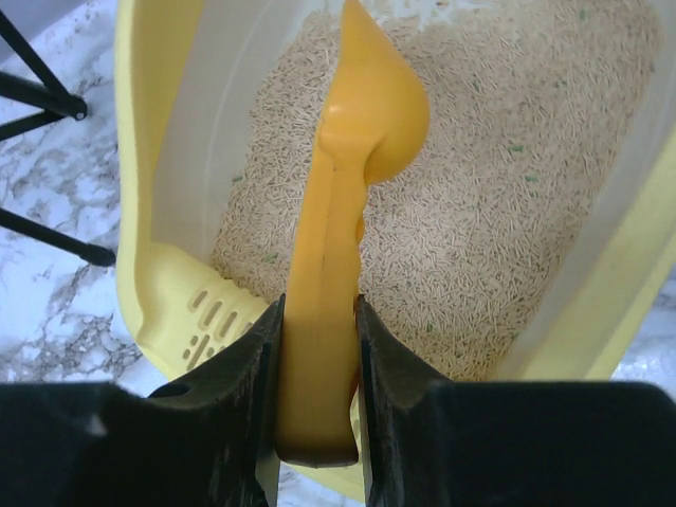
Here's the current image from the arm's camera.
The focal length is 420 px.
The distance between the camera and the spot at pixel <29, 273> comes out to 42.6cm.
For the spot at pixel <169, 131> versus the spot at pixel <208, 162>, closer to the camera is the spot at pixel <169, 131>.
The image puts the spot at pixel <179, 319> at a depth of 24.8cm.
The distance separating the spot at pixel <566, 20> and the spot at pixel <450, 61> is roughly 7.1cm.
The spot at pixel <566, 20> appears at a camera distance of 25.1cm.
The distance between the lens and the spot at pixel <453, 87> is 27.4cm.
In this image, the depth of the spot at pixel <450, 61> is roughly 27.5cm.
